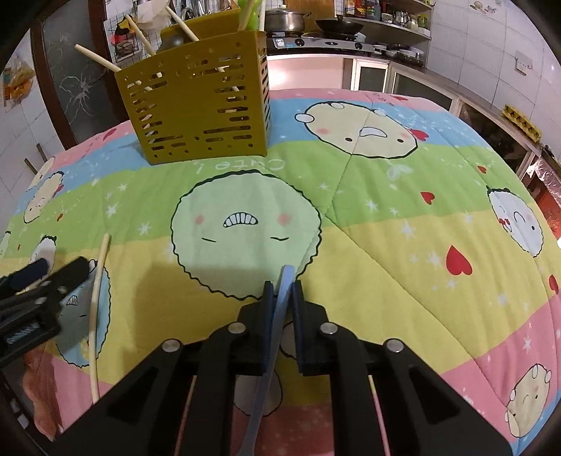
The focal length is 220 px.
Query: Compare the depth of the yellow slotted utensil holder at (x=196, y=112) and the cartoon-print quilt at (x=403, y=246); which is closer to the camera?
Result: Going with the cartoon-print quilt.
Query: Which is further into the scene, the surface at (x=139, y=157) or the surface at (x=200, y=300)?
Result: The surface at (x=139, y=157) is farther.
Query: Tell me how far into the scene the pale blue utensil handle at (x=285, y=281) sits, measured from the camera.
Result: It's about 0.127m away.
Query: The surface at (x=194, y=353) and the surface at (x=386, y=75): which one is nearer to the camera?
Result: Should be the surface at (x=194, y=353).
